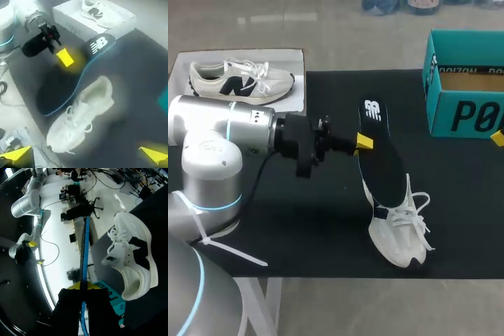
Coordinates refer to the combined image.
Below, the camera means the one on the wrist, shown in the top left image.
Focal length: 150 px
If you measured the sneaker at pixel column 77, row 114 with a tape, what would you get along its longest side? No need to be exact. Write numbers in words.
two hundred seventy-seven millimetres
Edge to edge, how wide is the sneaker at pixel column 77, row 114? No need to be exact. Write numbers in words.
eighty-eight millimetres
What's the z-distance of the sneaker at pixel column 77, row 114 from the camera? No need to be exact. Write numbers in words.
four hundred seven millimetres
